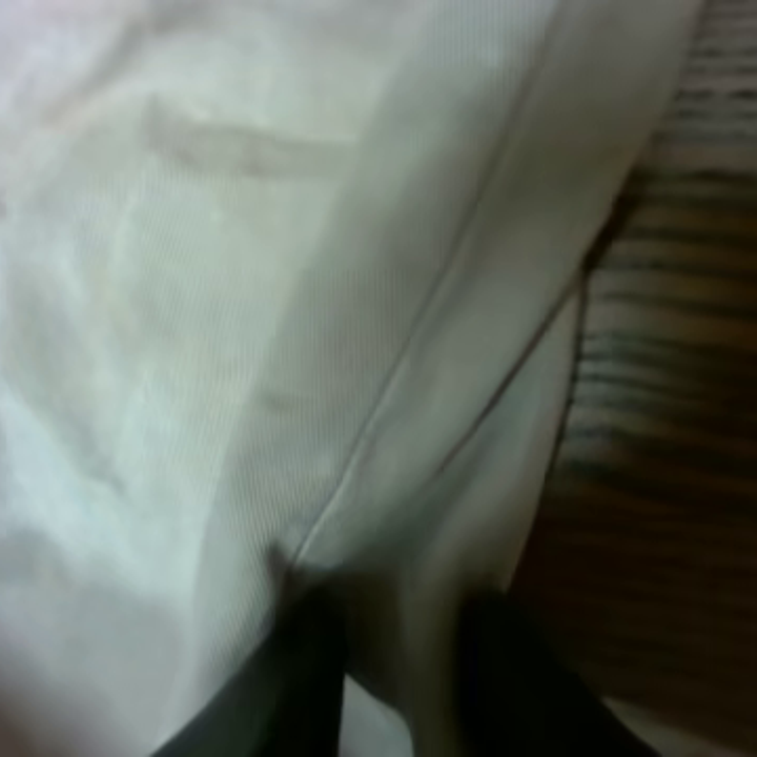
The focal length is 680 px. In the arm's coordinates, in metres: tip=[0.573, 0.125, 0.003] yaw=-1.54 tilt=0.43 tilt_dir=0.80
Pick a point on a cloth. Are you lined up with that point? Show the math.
Cloth: pixel (165, 240)
Spot straight below the gripper: (402, 626)
Gap right in the picture ≈ -0.038 m
Gap up in the picture ≈ 0.054 m
Picture right, in the arm's axes = (cos(yaw), sin(yaw)) = (cos(-1.54), sin(-1.54)) = (0.031, -1.000)
Picture up, in the arm's axes = (-sin(yaw), cos(yaw)) = (1.000, 0.031)
Move = gap right * picture right + gap up * picture up = -0.038 * (0.031, -1.000) + 0.054 * (1.000, 0.031) = (0.053, 0.040) m
Goal = tip + move = (0.573, 0.125) + (0.053, 0.040) = (0.626, 0.165) m
Length of the move = sqrt(0.053^2 + 0.040^2) = 0.066 m
Lined up (within 0.02 m)? 0.066 >= 0.02, so no
